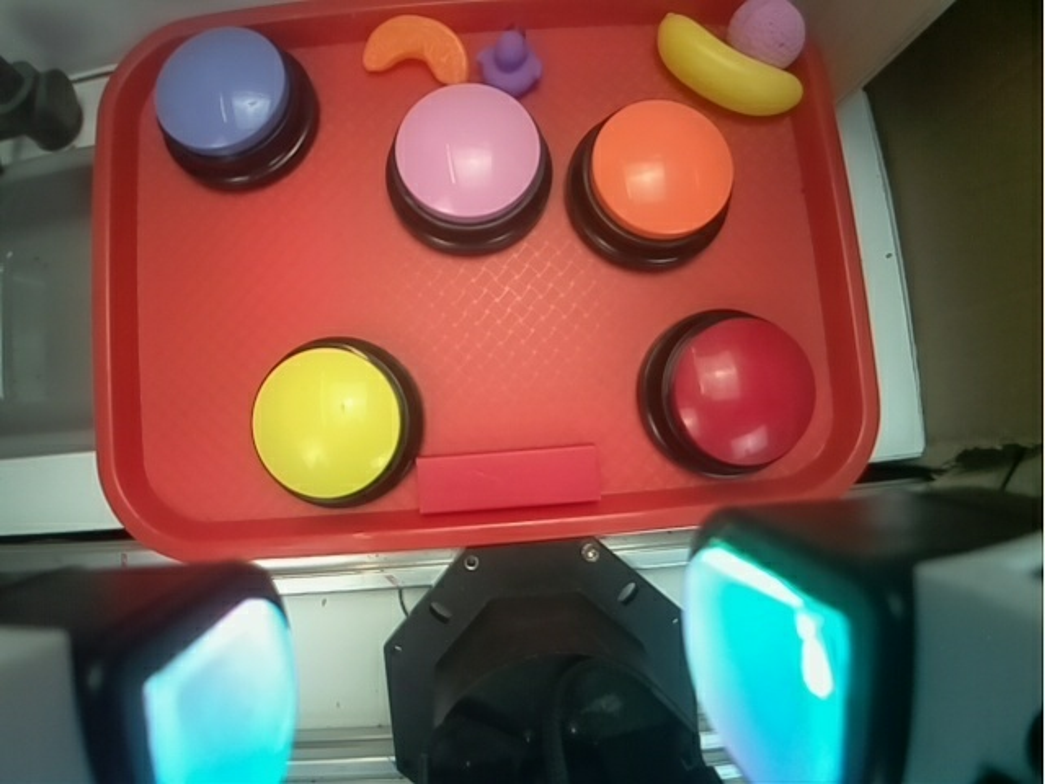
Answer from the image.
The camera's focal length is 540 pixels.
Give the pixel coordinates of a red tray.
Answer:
(x=164, y=325)
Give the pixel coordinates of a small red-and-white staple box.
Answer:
no small red-and-white staple box visible
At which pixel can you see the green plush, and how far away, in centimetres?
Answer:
not in the image
